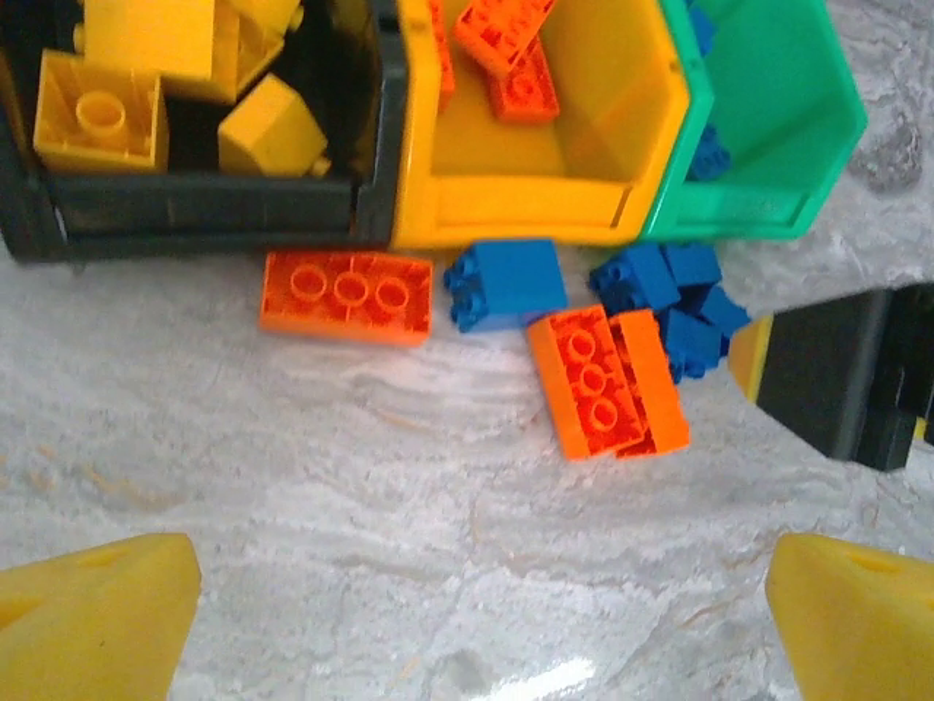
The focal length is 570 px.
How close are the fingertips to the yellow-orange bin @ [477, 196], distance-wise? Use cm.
It's 16.2 cm.

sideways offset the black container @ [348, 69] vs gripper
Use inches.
Just about 2.0 in to the left.

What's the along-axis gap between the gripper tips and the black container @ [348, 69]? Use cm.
Around 17.0 cm forward.

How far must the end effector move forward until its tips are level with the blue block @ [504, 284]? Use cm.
Roughly 15.5 cm ahead of the tips.

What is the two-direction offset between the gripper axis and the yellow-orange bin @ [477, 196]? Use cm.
Shift 0.2 cm to the left and 3.0 cm up.

